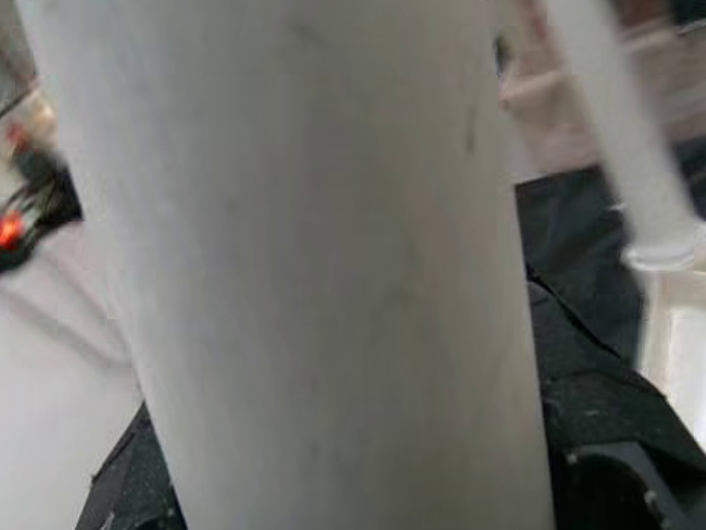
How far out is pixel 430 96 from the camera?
2.18 inches

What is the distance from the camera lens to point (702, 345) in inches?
15.99

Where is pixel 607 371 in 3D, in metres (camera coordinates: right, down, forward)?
(0.028, 0.012, 0.070)

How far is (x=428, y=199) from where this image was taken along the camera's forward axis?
0.056 m

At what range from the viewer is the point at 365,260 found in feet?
0.178

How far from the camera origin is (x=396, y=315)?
0.054 m

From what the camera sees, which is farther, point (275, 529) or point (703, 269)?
point (703, 269)

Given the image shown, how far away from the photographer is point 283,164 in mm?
52

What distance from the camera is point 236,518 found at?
0.183 feet

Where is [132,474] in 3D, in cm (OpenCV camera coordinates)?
(-2.3, 2.2, 6.5)

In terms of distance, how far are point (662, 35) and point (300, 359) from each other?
101.5 centimetres

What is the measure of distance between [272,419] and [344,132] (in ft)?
0.082

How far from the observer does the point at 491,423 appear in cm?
5.6

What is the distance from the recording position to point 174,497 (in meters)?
0.060

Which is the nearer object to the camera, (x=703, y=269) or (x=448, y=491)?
(x=448, y=491)

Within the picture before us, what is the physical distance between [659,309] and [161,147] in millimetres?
453

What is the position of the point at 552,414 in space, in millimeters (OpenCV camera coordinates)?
(20, 15, 64)

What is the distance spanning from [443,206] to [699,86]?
100.2 cm

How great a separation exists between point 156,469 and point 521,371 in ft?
0.127

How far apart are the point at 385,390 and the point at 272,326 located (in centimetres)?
1.1

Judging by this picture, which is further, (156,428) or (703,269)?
(703,269)
